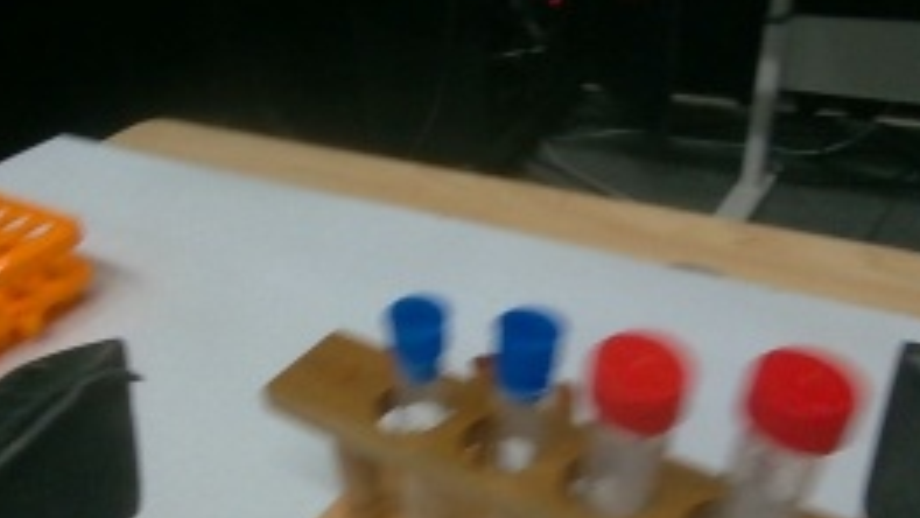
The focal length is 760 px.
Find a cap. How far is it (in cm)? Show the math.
Position in the image: (638, 372)
Edges: (625, 429), (649, 334)
Size in the image = sqrt((649 - 625)**2 + (429 - 334)**2) = 98 px
Physical size ~ 2.1 cm
Distance from the camera = focal length * physical size / size in the image = 760 * 2.1 / 98 = 16.3 cm
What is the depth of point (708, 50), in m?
1.989
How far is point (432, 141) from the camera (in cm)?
166.8
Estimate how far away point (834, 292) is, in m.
0.411
